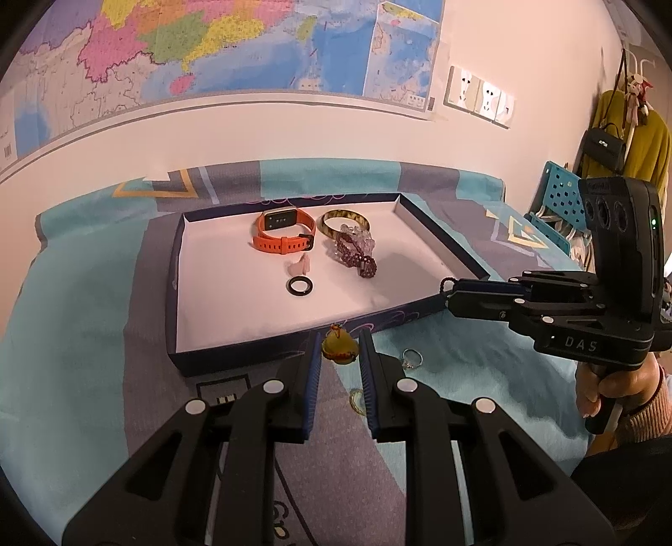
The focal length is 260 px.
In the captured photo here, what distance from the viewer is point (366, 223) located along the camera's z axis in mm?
325

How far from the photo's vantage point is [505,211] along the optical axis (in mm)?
486

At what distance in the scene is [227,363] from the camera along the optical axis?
0.518ft

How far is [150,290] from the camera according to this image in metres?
0.201

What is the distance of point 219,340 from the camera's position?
0.179m

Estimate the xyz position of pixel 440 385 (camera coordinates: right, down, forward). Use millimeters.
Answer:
(81, 90, 178)

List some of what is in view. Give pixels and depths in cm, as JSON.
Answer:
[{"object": "yellow pendant", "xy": [339, 343], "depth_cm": 12.2}]

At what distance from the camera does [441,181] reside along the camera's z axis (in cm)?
49.9

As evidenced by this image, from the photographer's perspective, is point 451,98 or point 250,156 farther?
point 451,98

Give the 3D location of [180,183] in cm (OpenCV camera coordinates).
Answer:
(-23.1, -12.8, 31.2)

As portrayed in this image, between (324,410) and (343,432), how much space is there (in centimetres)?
2.0

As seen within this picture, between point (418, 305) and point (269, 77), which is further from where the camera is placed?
point (269, 77)

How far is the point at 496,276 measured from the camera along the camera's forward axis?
297 mm

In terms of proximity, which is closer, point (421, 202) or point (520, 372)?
point (520, 372)

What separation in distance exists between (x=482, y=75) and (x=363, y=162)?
35.3 centimetres

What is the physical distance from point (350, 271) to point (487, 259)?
0.209 meters

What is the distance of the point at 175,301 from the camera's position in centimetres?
17.2

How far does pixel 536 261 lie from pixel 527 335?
331 millimetres
